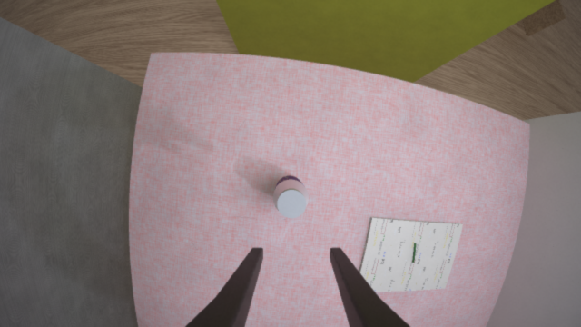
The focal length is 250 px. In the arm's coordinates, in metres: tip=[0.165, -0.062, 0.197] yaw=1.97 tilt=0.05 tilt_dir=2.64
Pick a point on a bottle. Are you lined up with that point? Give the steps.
Bottle: at (291, 197)
Where the gripper would land: (291, 212)
Offset right in the picture ≈ 0.000 m
Offset up in the picture ≈ 0.015 m
Picture right, in the arm's axes = (cos(yaw), sin(yaw)) = (cos(1.97), sin(1.97)) = (-0.389, 0.921)
Picture up, in the arm's axes = (-sin(yaw), cos(yaw)) = (-0.921, -0.389)
Move = offset right · picture right + offset up · picture up = 0.000 · (-0.389, 0.921) + 0.015 · (-0.921, -0.389) = (-0.014, -0.006) m
New position = tip + move = (0.165, -0.062) + (-0.014, -0.006) = (0.151, -0.068) m
Distance to move = √((-0.014)² + (-0.006)²) = 0.015 m
Lined up (within 0.02 m)? 0.015 < 0.02, so yes
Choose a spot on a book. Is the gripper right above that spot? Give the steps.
Book: at (397, 253)
Where the gripper would land: (291, 212)
Offset right in the picture ≈ 0.184 m
Offset up in the picture ≈ -0.106 m
Picture right, in the arm's axes = (cos(yaw), sin(yaw)) = (cos(1.97), sin(1.97)) = (-0.389, 0.921)
Picture up, in the arm's axes = (-sin(yaw), cos(yaw)) = (-0.921, -0.389)
Move = offset right · picture right + offset up · picture up = 0.184 · (-0.389, 0.921) + (-0.106) · (-0.921, -0.389) = (0.026, 0.211) m
New position = tip + move = (0.165, -0.062) + (0.026, 0.211) = (0.191, 0.149) m
Distance to move = √(0.026² + 0.211²) = 0.213 m
Lined up (within 0.02 m)? 0.213 ≥ 0.02, so no
